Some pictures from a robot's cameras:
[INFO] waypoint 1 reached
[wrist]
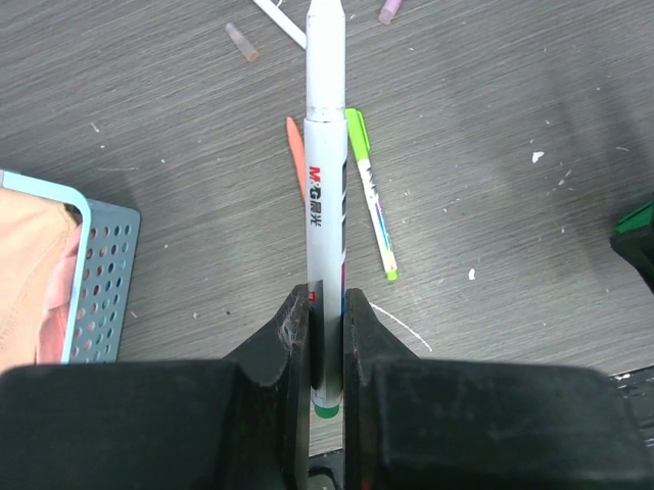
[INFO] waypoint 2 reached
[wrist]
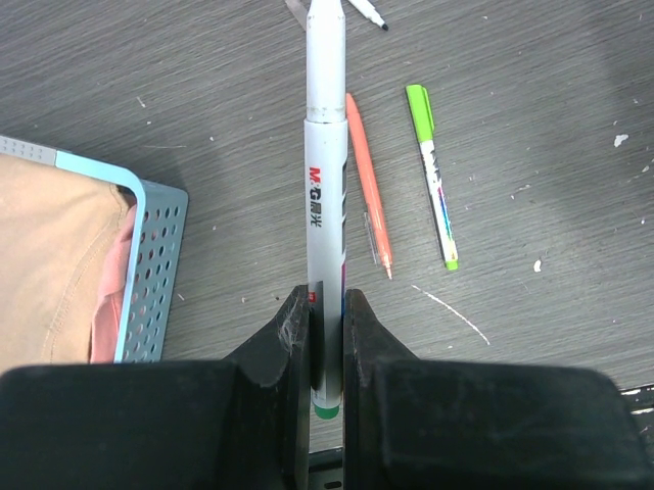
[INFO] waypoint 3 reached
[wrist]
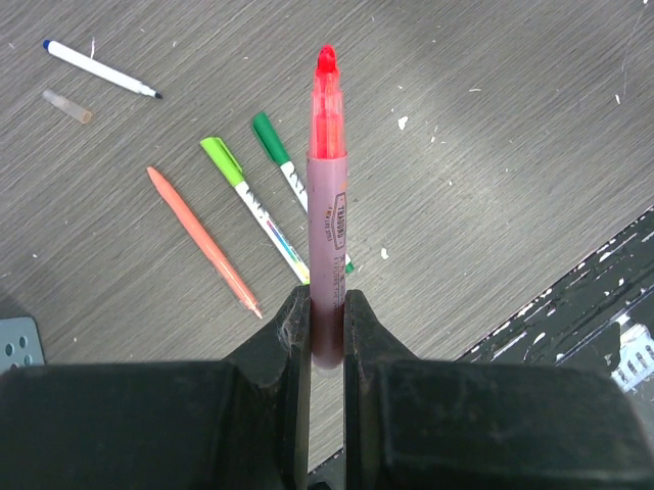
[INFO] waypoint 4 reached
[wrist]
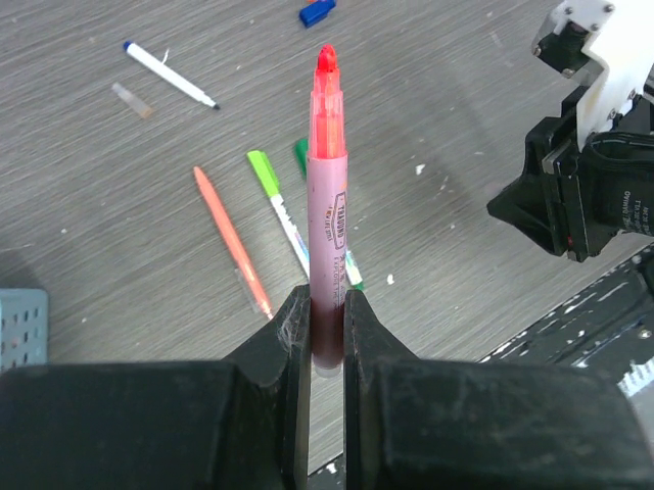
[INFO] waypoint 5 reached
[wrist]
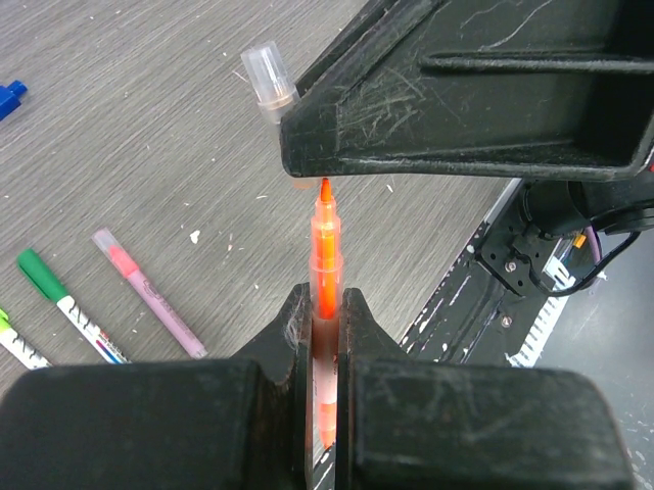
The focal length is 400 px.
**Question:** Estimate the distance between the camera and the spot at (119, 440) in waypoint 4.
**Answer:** about 3.1 cm

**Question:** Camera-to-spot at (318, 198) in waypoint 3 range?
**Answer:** about 10.6 cm

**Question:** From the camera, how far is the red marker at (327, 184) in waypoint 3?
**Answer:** about 10.4 cm

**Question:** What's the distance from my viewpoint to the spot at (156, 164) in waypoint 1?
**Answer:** about 34.1 cm

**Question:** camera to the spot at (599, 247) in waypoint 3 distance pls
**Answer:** about 34.7 cm

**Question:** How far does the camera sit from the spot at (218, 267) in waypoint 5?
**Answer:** about 31.9 cm

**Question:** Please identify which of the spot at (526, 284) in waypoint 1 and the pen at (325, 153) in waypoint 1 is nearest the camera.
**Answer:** the pen at (325, 153) in waypoint 1

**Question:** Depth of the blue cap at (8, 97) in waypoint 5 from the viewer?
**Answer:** about 28.4 cm

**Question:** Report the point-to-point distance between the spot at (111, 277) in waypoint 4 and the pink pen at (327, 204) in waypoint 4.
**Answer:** about 28.0 cm

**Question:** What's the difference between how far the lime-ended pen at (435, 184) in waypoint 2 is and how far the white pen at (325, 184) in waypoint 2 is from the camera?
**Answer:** about 19.9 cm

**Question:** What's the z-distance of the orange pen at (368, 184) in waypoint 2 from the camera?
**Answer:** about 30.5 cm

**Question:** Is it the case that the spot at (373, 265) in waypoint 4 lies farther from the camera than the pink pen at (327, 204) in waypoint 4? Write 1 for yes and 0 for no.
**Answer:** 1

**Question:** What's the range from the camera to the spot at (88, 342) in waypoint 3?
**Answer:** about 32.0 cm

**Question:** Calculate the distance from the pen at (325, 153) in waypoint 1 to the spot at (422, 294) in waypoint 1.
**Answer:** about 25.6 cm

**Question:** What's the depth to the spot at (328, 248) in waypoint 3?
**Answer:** about 11.3 cm

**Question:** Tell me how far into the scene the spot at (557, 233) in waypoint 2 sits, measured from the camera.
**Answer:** about 30.1 cm

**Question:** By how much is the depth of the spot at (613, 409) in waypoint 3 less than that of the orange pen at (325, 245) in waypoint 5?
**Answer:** 7.3 cm

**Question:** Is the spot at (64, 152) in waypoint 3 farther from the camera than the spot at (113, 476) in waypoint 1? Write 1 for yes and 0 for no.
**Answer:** 1

